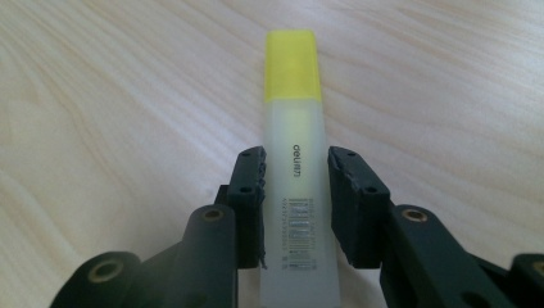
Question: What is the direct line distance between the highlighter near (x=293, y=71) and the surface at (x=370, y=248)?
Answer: 7.5 centimetres

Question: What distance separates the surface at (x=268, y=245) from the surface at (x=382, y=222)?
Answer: 3.3 centimetres

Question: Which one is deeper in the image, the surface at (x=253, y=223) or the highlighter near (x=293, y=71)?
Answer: the highlighter near (x=293, y=71)

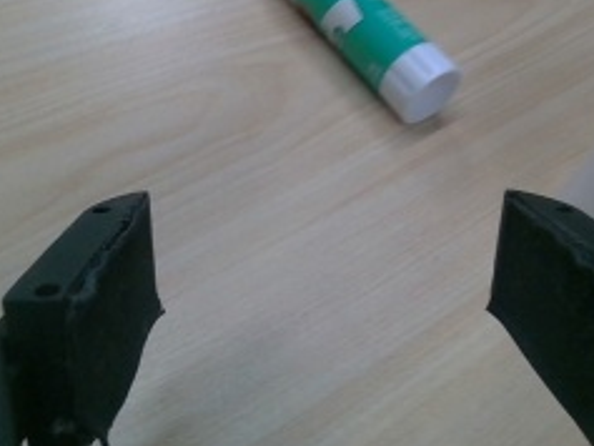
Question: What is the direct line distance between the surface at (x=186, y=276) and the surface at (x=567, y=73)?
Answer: 18.2 centimetres

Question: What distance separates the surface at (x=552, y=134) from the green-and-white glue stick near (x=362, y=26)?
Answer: 8.5 centimetres

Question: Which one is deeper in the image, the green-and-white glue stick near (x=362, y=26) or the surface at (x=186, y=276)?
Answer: the green-and-white glue stick near (x=362, y=26)

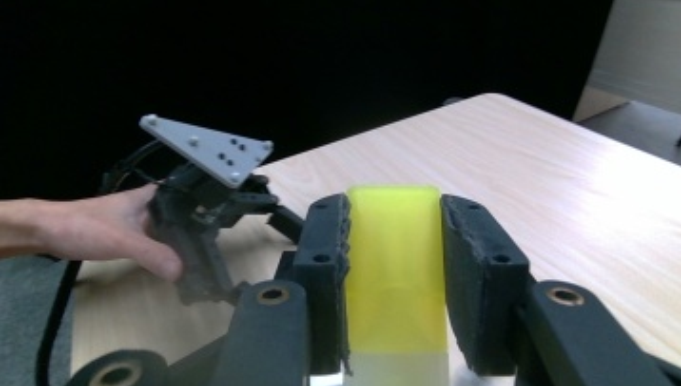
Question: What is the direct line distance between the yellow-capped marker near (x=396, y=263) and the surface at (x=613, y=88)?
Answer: 187.0 centimetres

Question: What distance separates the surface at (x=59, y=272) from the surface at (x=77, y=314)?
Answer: 140.6 centimetres

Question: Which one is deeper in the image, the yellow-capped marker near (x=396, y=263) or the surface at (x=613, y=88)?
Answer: the surface at (x=613, y=88)

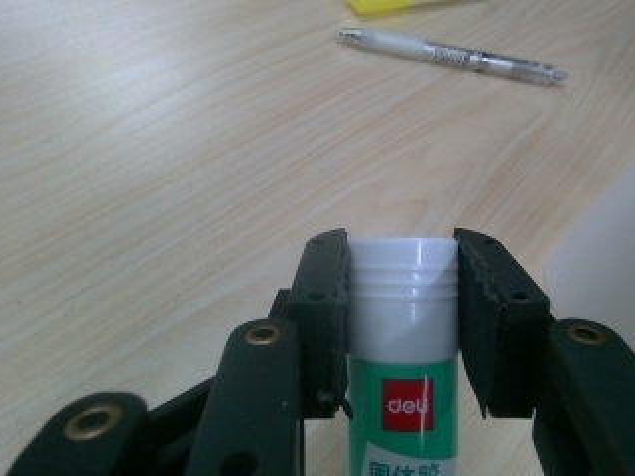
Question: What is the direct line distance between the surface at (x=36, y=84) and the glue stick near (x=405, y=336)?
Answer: 22.6 centimetres

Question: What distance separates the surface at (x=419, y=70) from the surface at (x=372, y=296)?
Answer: 21.2 centimetres

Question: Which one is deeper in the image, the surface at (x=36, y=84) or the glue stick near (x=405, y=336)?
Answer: the surface at (x=36, y=84)

